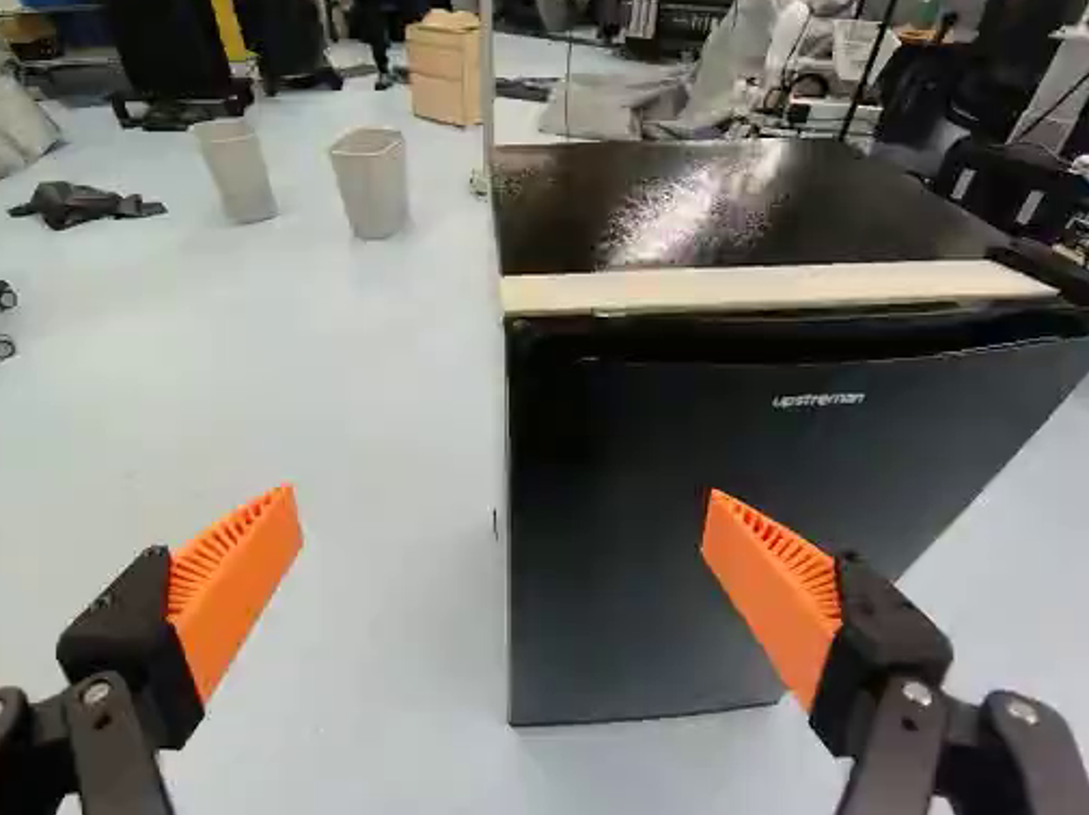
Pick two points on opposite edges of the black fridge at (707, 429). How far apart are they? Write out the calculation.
Physical span ≈ 44.9 cm
Edge pixels: (510, 435), (1044, 419)
Span in pixels = √((1044 - 510)² + (435 - 419)²) = 534 px
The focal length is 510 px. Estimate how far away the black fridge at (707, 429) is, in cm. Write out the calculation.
Distance from the camera = focal length × physical span / span in pixels = 510 × 44.9 / 534 = 42.9 cm
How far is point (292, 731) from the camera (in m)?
0.809
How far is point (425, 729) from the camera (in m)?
0.813
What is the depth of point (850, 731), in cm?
10.8
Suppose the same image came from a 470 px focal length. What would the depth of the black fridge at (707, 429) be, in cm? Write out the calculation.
Distance from the camera = focal length × physical span / span in pixels = 470 × 44.9 / 534 = 39.5 cm
